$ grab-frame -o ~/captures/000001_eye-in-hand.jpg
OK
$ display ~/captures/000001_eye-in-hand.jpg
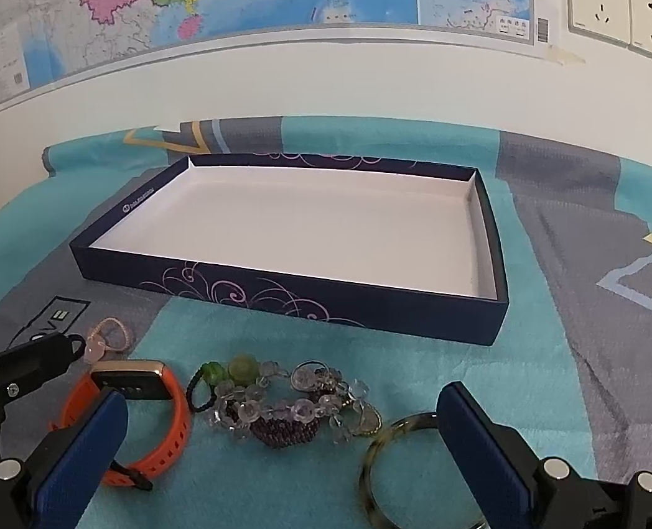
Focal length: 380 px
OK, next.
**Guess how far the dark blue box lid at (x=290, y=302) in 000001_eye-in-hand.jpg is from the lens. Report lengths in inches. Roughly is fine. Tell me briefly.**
I'd say 8 in.

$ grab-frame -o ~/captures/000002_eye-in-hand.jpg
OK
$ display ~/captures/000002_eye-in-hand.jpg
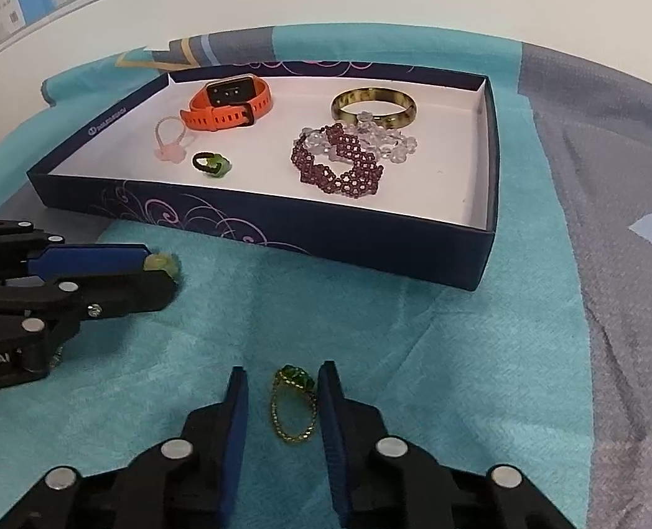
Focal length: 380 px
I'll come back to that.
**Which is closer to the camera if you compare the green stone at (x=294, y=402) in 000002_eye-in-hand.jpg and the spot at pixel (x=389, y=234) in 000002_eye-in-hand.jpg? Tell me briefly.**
That would be the green stone at (x=294, y=402) in 000002_eye-in-hand.jpg.

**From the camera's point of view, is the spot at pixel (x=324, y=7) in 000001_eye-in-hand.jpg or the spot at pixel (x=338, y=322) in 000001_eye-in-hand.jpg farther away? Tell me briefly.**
The spot at pixel (x=324, y=7) in 000001_eye-in-hand.jpg is deeper.

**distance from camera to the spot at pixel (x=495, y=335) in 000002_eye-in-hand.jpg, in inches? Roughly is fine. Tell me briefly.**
Roughly 5 in from the viewpoint.

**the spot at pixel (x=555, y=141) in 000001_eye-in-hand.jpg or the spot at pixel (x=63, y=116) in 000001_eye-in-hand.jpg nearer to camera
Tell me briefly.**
The spot at pixel (x=555, y=141) in 000001_eye-in-hand.jpg is the nearer one.

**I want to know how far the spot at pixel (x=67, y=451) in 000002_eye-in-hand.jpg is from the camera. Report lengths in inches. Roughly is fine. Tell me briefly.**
Approximately 4 in.

